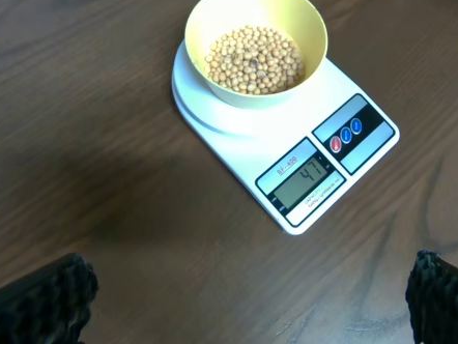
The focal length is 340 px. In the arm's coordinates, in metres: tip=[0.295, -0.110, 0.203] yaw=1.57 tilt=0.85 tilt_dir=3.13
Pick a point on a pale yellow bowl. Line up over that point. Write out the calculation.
Pale yellow bowl: at (309, 27)
Where the gripper would land: (248, 289)
Error right in the image ≈ 0.050 m
Error up in the image ≈ 0.218 m
Image right, in the arm's axes = (cos(yaw), sin(yaw)) = (cos(1.57), sin(1.57)) = (0.001, 1.000)
Image up, in the arm's axes = (-sin(yaw), cos(yaw)) = (-1.000, 0.001)
Move = error right × image right + error up × image up = 0.050 × (0.001, 1.000) + 0.218 × (-1.000, 0.001) = (-0.218, 0.050) m
Goal = tip + move = (0.295, -0.110) + (-0.218, 0.050) = (0.077, -0.060) m
Distance to move = √((-0.218)² + 0.050²) = 0.224 m
Lined up before the move (within 0.02 m)? 0.224 ≥ 0.02, so no
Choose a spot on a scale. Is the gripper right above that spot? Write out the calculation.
Scale: at (252, 142)
Where the gripper would land: (248, 289)
Error right in the image ≈ 0.001 m
Error up in the image ≈ 0.126 m
Image right, in the arm's axes = (cos(yaw), sin(yaw)) = (cos(1.57), sin(1.57)) = (0.001, 1.000)
Image up, in the arm's axes = (-sin(yaw), cos(yaw)) = (-1.000, 0.001)
Move = error right × image right + error up × image up = 0.001 × (0.001, 1.000) + 0.126 × (-1.000, 0.001) = (-0.126, 0.001) m
Goal = tip + move = (0.295, -0.110) + (-0.126, 0.001) = (0.169, -0.109) m
Distance to move = √((-0.126)² + 0.001²) = 0.126 m
Lined up (within 0.02 m)? 0.126 ≥ 0.02, so no
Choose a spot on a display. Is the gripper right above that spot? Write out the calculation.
Display: at (309, 174)
Where the gripper would land: (248, 289)
Error right in the image ≈ 0.053 m
Error up in the image ≈ 0.098 m
Image right, in the arm's axes = (cos(yaw), sin(yaw)) = (cos(1.57), sin(1.57)) = (0.001, 1.000)
Image up, in the arm's axes = (-sin(yaw), cos(yaw)) = (-1.000, 0.001)
Move = error right × image right + error up × image up = 0.053 × (0.001, 1.000) + 0.098 × (-1.000, 0.001) = (-0.098, 0.053) m
Goal = tip + move = (0.295, -0.110) + (-0.098, 0.053) = (0.197, -0.057) m
Distance to move = √((-0.098)² + 0.053²) = 0.111 m
Lined up (within 0.02 m)? 0.111 ≥ 0.02, so no
